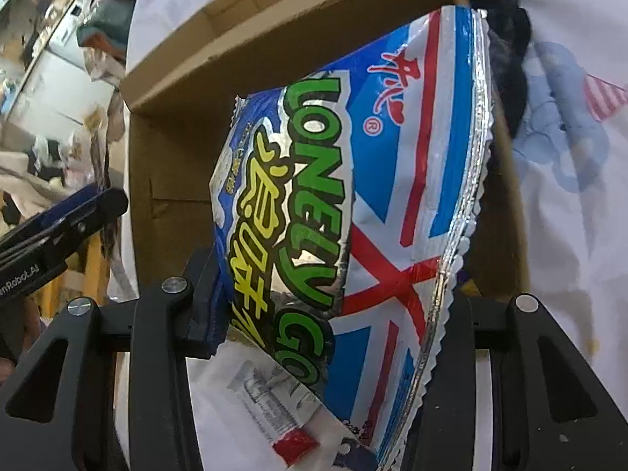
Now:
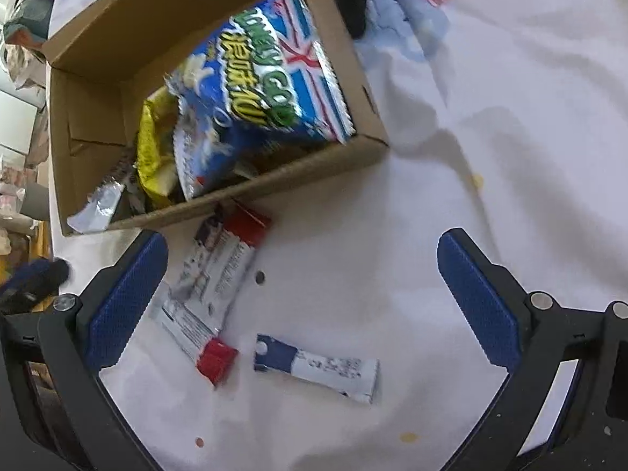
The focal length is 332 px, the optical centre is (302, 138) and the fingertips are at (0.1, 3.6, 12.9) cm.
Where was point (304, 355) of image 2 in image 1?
[382, 468]
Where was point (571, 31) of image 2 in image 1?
out of view
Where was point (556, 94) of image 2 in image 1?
out of view
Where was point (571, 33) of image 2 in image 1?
out of view
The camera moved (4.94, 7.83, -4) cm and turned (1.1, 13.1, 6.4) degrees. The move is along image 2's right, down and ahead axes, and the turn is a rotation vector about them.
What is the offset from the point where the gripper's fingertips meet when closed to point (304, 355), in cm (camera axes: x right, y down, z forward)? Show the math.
Same point in image 1: (382, 468)
Lens distortion: too large to triangulate
Depth ≈ 18.4 cm
Right of the camera ≈ 0.1 cm
Down from the camera ≈ 14.3 cm
From the fingertips = (right, down, depth) - fingertips = (0.1, 14.3, 18.4) - (0.1, 3.6, 12.9) = (0.0, 10.7, 5.5) cm
Would closing now pinch that exact spot? no
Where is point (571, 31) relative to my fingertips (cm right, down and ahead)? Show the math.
Same point in image 1: out of view, so can't triangulate
Depth ≈ 16.9 cm
Right of the camera ≈ 19.3 cm
Down from the camera ≈ -7.7 cm
From the fingertips = (right, down, depth) - fingertips = (19.3, -7.7, 16.9) - (0.1, 3.6, 12.9) = (19.2, -11.3, 4.0) cm
Would closing now pinch that exact spot? no
